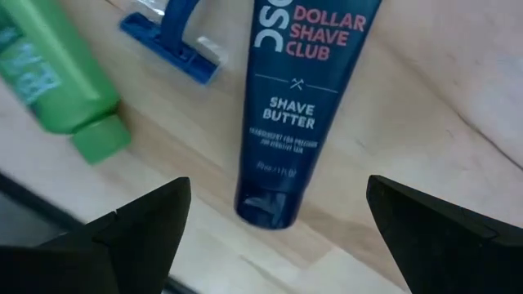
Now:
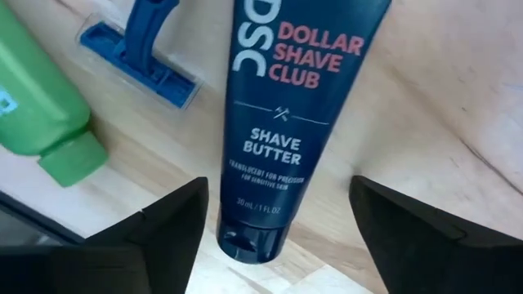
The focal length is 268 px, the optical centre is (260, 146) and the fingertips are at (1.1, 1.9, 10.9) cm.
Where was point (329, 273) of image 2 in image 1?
[339, 256]
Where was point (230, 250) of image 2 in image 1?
[250, 215]
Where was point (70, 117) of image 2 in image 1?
[101, 97]
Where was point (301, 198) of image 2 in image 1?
[314, 163]
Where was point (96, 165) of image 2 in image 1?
[119, 146]
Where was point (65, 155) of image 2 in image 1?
[92, 135]
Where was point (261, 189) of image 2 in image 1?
[279, 153]
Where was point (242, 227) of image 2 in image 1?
[261, 192]
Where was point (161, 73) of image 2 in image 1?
[189, 53]
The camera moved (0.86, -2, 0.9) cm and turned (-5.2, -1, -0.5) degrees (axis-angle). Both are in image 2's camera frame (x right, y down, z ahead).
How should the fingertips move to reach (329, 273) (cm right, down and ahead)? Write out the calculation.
In image 1: (339, 256)
Lens distortion: small
Corrected for the turn = (339, 256) rotated by (5.2, 1, 0.5) degrees = (341, 230)
Parallax in y = 230 − 273 = -43 px
Pixels from centre = 230 − 146 = 84 px
Depth = (focal length × move down − pixels from centre × move ahead) ÷ parallax = (268 × (-2) − 84 × 0.9) ÷ (-43) = (-536 − 75.6) ÷ (-43) = -611.6 ÷ (-43) = 14.2 cm
Right of the camera = (x − centre x) × depth ÷ focal length = (329 − 260) × 14.2 ÷ 268 = 3.7 cm
Down from the camera = (y − centre y) × depth ÷ focal length = (273 − 146) × 14.2 ÷ 268 = 6.7 cm
From the fingertips = (right, down, depth) − fingertips = (3.7, 6.7, 14.2) − (1.1, 1.9, 10.9) = (2.6, 4.8, 3.3) cm
Between the fingers? no
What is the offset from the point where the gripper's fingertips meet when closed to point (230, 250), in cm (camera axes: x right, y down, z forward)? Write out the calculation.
In image 1: (250, 215)
Lens distortion: small
Corrected for the turn = (250, 215) rotated by (5.2, 1, 0.5) degrees = (254, 189)
Parallax in y = 189 − 250 = -61 px
Pixels from centre = 189 − 146 = 43 px
Depth = (focal length × move down − pixels from centre × move ahead) ÷ parallax = (268 × (-2) − 43 × 0.9) ÷ (-61) = (-536 − 38.7) ÷ (-61) = -574.7 ÷ (-61) = 9.4 cm
Right of the camera = (x − centre x) × depth ÷ focal length = (230 − 260) × 9.4 ÷ 268 = -1.1 cm
Down from the camera = (y − centre y) × depth ÷ focal length = (250 − 146) × 9.4 ÷ 268 = 3.6 cm
From the fingertips = (right, down, depth) − fingertips = (-1.1, 3.6, 9.4) − (1.1, 1.9, 10.9) = (-2.2, 1.7, -1.5) cm
Between the fingers? maybe
